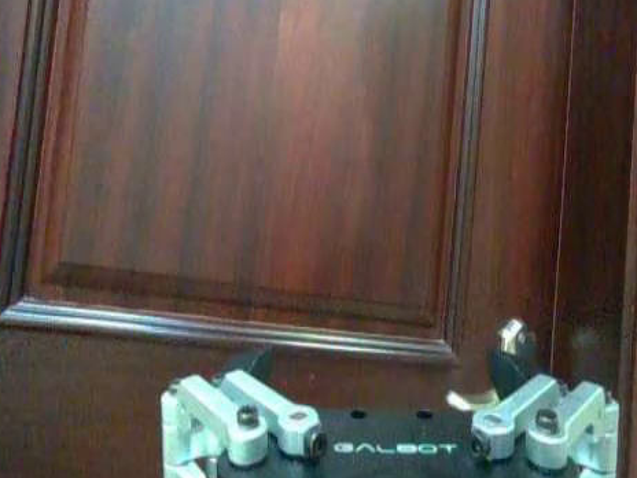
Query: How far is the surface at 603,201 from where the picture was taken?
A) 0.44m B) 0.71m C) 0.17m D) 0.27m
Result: A
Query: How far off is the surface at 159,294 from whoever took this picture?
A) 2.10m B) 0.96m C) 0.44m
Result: C
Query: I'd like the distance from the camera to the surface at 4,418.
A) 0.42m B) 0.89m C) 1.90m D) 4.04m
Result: A
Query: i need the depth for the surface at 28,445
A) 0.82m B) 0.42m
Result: B
